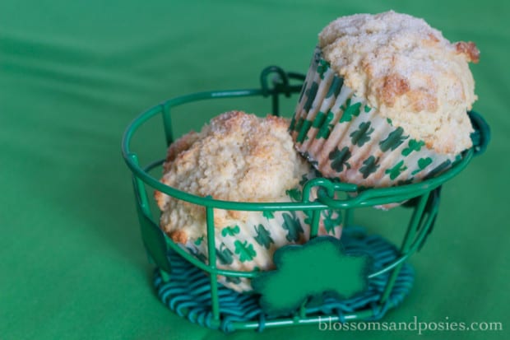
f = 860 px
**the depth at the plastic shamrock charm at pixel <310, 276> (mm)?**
337

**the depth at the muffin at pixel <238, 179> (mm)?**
334

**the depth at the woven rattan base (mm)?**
362

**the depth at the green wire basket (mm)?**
362

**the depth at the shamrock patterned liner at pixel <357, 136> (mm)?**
334

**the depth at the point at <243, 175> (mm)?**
334

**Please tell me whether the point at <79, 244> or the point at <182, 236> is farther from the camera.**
point at <79, 244>

